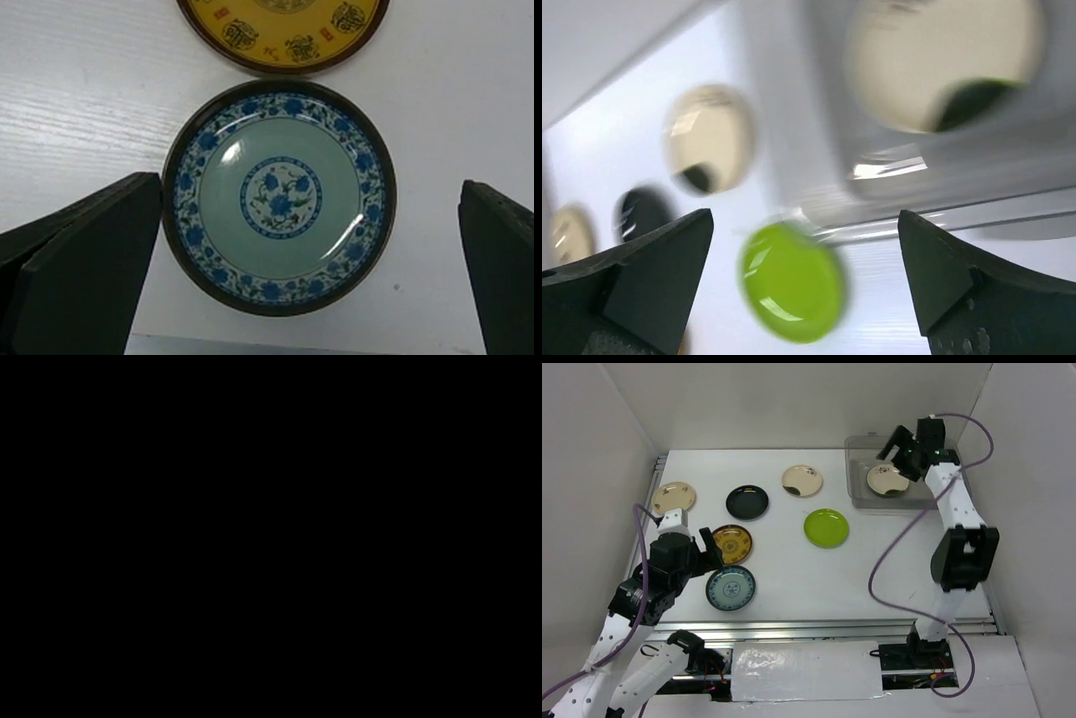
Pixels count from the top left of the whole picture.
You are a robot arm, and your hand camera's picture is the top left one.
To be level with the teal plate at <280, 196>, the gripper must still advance 11.4 cm.
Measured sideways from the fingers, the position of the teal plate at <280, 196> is 2.7 cm to the left.
